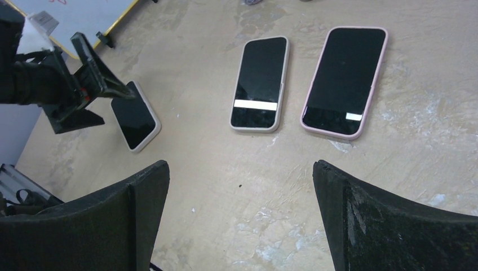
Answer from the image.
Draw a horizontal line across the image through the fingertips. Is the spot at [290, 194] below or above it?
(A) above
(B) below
B
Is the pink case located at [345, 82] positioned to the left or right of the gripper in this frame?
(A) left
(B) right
B
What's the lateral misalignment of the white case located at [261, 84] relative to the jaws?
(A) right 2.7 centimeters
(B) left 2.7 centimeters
A
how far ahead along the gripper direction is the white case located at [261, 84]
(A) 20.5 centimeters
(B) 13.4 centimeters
A
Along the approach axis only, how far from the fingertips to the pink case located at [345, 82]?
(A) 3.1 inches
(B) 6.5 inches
B
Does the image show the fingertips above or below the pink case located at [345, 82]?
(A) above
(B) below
B
